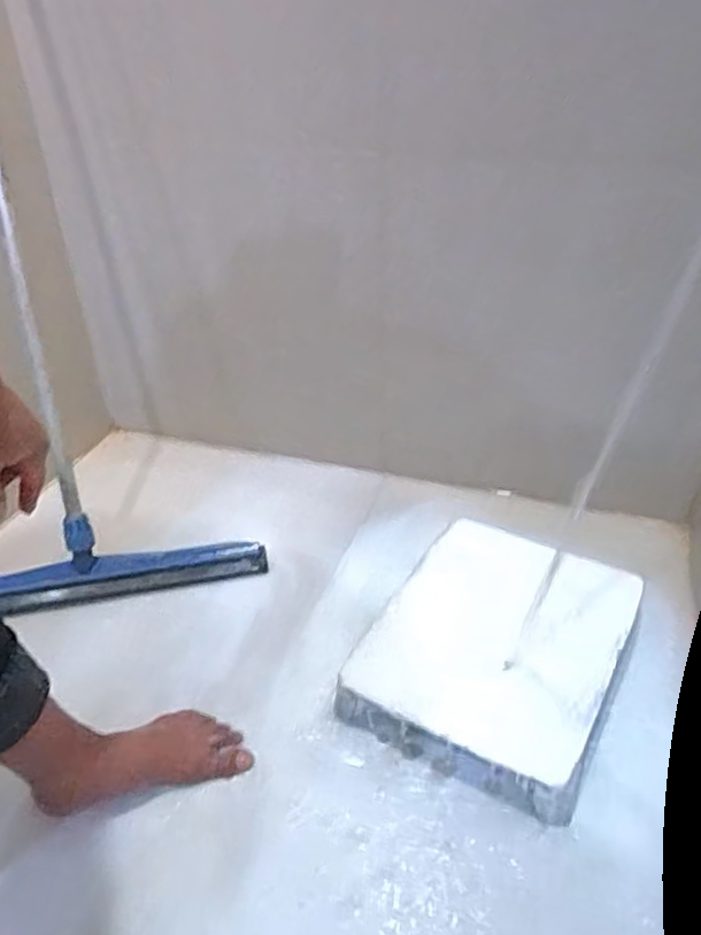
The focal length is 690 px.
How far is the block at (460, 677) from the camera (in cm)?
89.7
